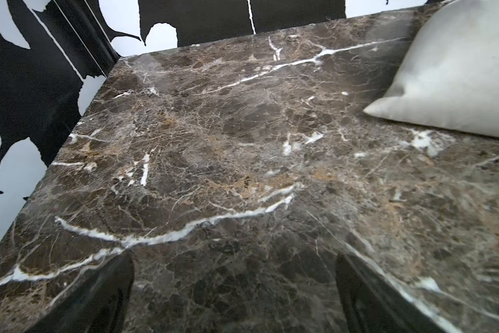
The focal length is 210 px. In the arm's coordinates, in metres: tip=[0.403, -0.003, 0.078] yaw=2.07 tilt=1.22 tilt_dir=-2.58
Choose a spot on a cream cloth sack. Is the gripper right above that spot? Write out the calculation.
Cream cloth sack: pixel (466, 84)
Where the gripper would land: (249, 293)
Error right in the image ≈ 0.163 m
Error up in the image ≈ 0.098 m
Image right, in the arm's axes = (cos(yaw), sin(yaw)) = (cos(2.07), sin(2.07)) = (-0.479, 0.878)
Image up, in the arm's axes = (-sin(yaw), cos(yaw)) = (-0.878, -0.479)
Move = error right * image right + error up * image up = 0.163 * (-0.479, 0.878) + 0.098 * (-0.878, -0.479) = (-0.164, 0.096) m
Target = tip + move = (0.403, -0.003) + (-0.164, 0.096) = (0.239, 0.093) m
Distance to move = sqrt((-0.164)^2 + 0.096^2) = 0.190 m
Lined up (within 0.02 m)? 0.190 >= 0.02, so no
